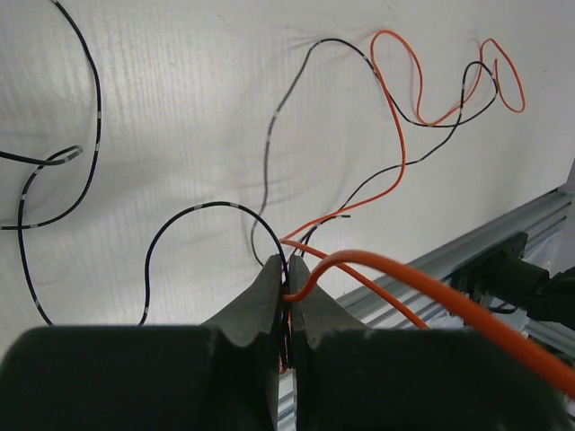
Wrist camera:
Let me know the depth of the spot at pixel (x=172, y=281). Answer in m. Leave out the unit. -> 0.209
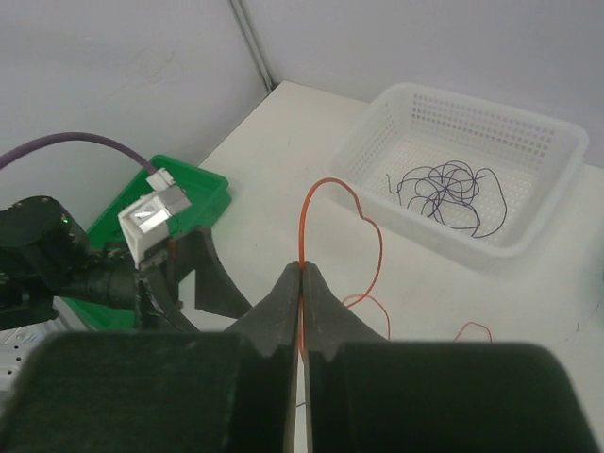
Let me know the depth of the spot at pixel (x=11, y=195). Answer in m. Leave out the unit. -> 0.690
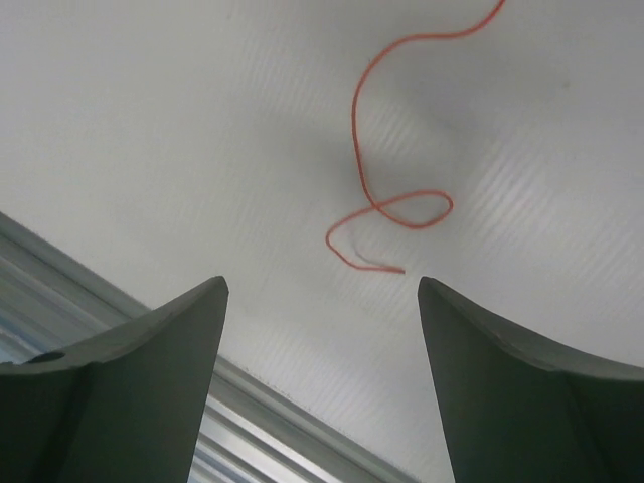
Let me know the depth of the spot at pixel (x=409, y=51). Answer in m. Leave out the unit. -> 0.209
